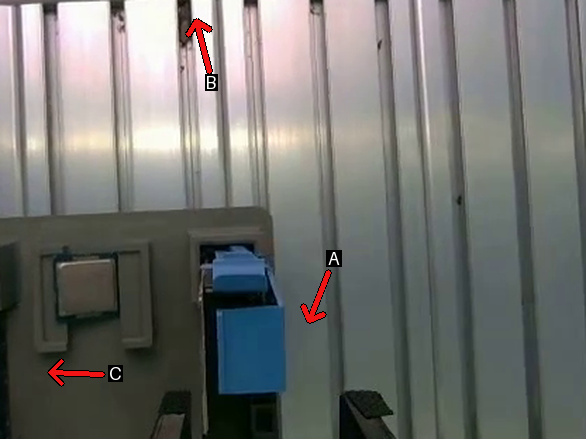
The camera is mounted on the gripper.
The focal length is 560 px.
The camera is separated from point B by 326mm.
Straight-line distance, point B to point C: 221mm.
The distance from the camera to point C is 305mm.
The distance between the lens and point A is 336mm.
